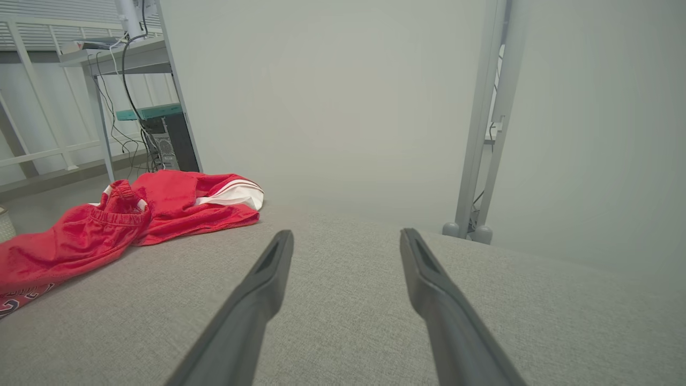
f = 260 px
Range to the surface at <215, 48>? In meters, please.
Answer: From the look of it, the surface at <215, 48> is 0.813 meters from the camera.
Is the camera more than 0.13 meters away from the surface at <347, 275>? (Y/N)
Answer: Y
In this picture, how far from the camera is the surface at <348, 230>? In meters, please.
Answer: The z-distance from the camera to the surface at <348, 230> is 0.392 meters.
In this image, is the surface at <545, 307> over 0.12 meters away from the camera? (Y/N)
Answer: Y
